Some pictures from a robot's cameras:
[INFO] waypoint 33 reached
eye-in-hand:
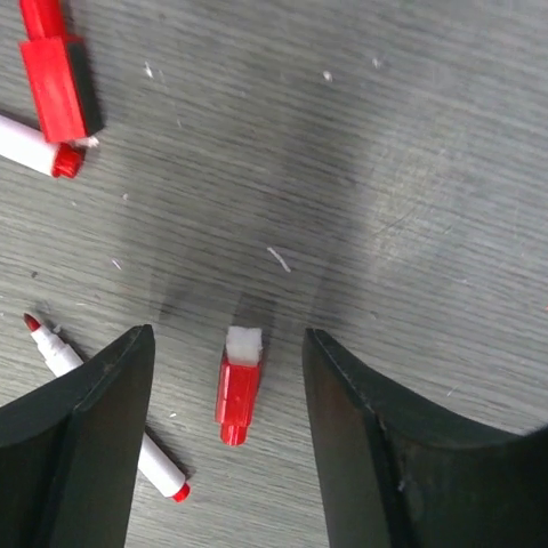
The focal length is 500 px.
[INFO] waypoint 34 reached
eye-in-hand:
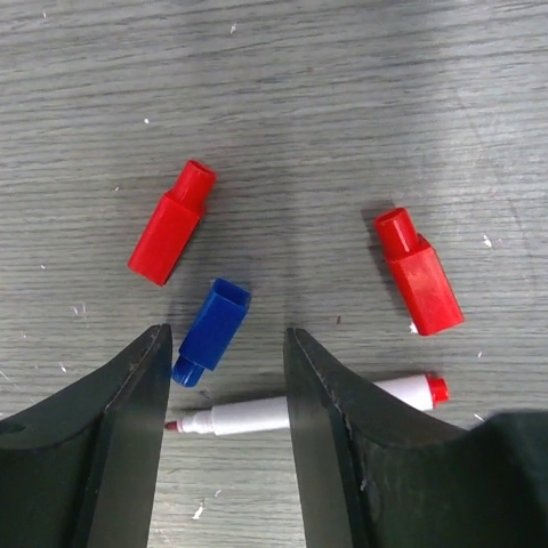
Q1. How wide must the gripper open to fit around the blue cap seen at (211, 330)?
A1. ~0.5 inches

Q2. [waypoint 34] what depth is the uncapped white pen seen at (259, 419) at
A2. ~6.0 inches

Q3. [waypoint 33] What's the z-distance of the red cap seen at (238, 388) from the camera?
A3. ~5.9 inches

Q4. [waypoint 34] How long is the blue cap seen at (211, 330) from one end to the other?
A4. ~1.3 inches

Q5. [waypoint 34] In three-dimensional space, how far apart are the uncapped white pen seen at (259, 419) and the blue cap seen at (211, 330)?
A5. ~1.4 inches

